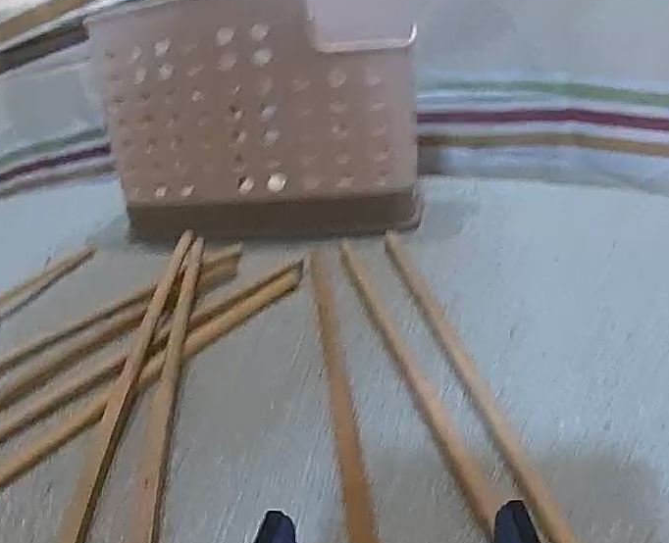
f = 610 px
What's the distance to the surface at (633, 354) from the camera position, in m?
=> Maybe 0.211 m.
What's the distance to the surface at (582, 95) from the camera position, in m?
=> Maybe 0.446 m.
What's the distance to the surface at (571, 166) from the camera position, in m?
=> Maybe 0.473 m.
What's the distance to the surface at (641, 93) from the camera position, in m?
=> Maybe 0.426 m.
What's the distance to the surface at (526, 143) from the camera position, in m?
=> Maybe 0.480 m.
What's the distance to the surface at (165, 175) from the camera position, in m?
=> Maybe 0.352 m.
